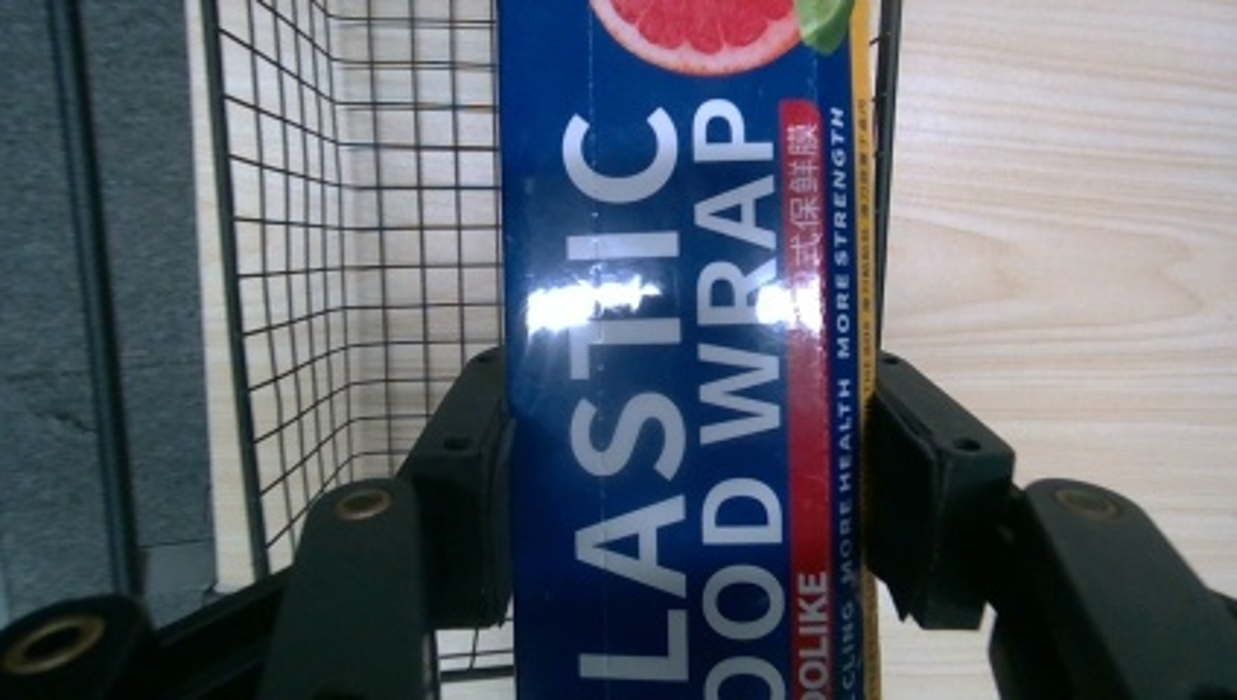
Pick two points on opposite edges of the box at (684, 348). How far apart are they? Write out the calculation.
True size ≈ 4.7 cm
Edge pixels: (510, 352), (874, 345)
Apparent size = √((874 - 510)² + (352 - 345)²) = 364 px
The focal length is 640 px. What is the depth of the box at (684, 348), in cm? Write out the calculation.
Depth = focal length × true size / apparent size = 640 × 4.7 / 364 = 8.3 cm
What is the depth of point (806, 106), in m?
0.078
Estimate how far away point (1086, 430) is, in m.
0.252
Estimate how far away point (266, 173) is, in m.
0.205
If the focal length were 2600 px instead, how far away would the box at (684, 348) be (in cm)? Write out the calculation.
Depth = focal length × true size / apparent size = 2600 × 4.7 / 364 = 33.6 cm
